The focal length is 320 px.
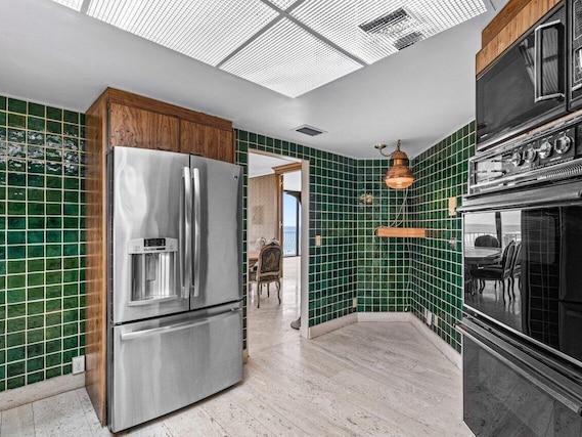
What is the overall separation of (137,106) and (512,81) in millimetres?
2223

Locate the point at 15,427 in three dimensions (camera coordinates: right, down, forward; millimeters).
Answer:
(-1774, 1348, 2157)

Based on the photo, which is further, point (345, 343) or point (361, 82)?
point (345, 343)

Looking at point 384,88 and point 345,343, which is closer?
point 384,88

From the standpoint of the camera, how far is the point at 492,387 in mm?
1252

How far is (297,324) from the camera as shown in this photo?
13.7ft

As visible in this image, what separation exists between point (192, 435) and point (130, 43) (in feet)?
7.52

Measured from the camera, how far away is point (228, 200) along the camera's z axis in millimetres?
2540

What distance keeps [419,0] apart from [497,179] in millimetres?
767

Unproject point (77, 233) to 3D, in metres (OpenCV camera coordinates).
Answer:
(-1.70, 0.12, 2.64)

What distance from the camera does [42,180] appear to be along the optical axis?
250 cm

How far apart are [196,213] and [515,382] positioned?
200 cm

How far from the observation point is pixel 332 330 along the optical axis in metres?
3.97

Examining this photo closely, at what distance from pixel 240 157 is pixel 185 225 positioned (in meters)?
1.11

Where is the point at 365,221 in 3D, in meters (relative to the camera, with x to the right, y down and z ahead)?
(1.01, 0.04, 4.32)

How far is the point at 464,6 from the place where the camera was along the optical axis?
126cm

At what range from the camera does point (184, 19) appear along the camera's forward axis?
1.42m

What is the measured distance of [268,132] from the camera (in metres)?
3.25

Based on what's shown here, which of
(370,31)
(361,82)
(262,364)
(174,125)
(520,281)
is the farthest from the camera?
(262,364)

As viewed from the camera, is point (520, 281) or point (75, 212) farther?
point (75, 212)

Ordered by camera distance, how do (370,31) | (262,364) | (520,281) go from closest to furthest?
(520,281)
(370,31)
(262,364)

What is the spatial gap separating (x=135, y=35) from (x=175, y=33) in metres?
0.22

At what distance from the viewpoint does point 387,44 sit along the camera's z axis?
154 cm
